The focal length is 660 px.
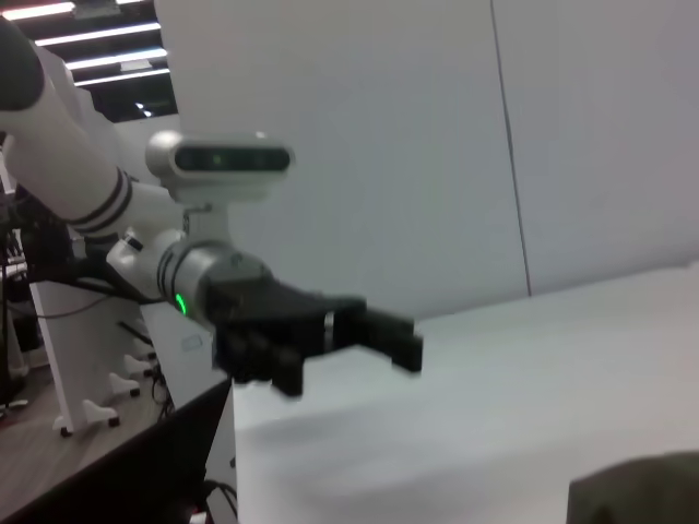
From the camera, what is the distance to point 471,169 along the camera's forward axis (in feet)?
2.782

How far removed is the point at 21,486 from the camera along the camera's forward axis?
96.42 inches

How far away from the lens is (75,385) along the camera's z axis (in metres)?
3.066

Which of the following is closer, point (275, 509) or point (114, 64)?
point (275, 509)

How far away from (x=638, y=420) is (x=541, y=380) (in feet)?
0.376

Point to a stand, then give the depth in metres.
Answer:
(76, 360), 3.118 metres

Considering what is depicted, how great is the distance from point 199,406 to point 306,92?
391 millimetres

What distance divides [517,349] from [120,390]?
10.294 feet

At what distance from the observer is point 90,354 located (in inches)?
128.65

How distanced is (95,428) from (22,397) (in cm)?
99.9

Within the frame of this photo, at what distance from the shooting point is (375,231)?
842 millimetres

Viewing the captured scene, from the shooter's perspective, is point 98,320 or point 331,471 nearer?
point 331,471

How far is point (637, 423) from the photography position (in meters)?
0.444

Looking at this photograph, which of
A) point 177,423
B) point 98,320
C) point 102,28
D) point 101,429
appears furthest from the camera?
point 102,28

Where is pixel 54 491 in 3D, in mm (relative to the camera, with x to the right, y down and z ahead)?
(-252, 190, 557)

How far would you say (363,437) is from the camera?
50.6cm

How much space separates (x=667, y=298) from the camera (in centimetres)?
73.3

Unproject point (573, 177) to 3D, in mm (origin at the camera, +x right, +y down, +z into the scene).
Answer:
(285, -114, 869)
